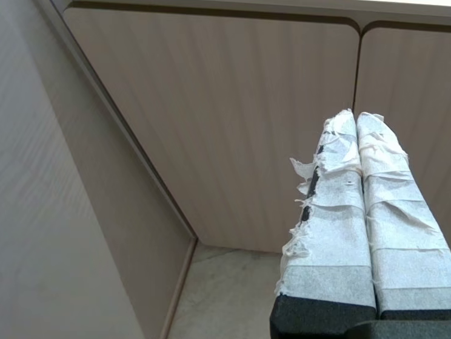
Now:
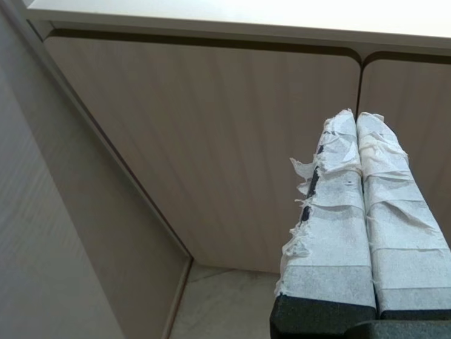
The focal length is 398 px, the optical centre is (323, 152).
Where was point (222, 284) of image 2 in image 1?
[225, 264]
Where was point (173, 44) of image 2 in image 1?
[184, 14]
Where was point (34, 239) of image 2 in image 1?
[51, 203]
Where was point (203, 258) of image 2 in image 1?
[208, 238]
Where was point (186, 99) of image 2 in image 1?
[195, 71]
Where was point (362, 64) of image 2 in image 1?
[360, 33]
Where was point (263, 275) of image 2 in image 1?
[265, 255]
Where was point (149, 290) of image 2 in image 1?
[156, 266]
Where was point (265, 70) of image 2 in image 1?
[270, 39]
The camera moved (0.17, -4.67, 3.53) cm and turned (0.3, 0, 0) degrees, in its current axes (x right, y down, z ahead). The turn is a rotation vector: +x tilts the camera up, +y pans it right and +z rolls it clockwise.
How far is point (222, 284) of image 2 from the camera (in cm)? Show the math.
Same point in image 1: (225, 264)
Lens distortion: small
With the camera's turn undone = (225, 264) rotated by (-0.3, 0, 0) degrees = (225, 266)
Disparity in y = 266 - 284 = -18 px
Pixels from centre = 266 - 152 = 114 px
Depth = (focal length * move down - pixels from centre * move ahead) / disparity = (398 * (-4.67) - 114 * 3.53) / (-18) = (-1858.66 - 402.42) / (-18) = -2261.08 / (-18) = 125.6 cm
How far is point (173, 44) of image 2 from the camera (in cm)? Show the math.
Same point in image 1: (184, 14)
Lens distortion: small
With the camera's turn undone = (184, 14) rotated by (-0.3, 0, 0) degrees = (184, 16)
Disparity in y = 16 - 44 = -28 px
Pixels from centre = 16 - 152 = -136 px
Depth = (focal length * move down - pixels from centre * move ahead) / disparity = (398 * (-4.67) - (-136) * 3.53) / (-28) = (-1858.66 - (-480.08)) / (-28) = -1378.58 / (-28) = 49.2 cm
